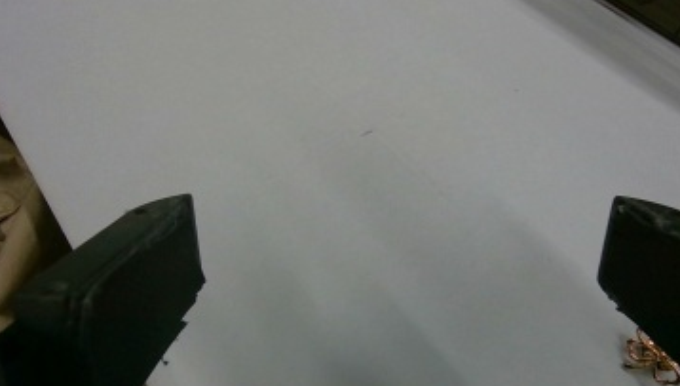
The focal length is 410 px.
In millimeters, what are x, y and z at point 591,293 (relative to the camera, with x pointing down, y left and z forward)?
(37, -93, 148)

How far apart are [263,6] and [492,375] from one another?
0.21 metres

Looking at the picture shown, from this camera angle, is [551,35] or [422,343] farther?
[551,35]

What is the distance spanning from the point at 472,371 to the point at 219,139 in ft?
0.45

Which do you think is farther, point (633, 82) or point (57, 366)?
point (633, 82)

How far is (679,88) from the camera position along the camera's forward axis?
0.643 ft

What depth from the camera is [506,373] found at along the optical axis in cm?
13.6

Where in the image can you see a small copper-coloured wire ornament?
(656, 356)

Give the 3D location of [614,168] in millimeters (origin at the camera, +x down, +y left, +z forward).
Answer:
(-11, -121, 174)

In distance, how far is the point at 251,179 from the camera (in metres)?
0.17

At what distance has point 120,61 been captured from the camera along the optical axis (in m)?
0.21

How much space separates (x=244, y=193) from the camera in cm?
17.1

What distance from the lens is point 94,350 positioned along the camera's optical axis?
0.192 ft

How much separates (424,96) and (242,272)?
11.5 cm

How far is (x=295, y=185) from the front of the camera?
17.2 centimetres

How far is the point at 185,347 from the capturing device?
0.14m

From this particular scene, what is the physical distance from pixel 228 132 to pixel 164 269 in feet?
0.39

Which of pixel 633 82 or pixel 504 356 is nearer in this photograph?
pixel 504 356
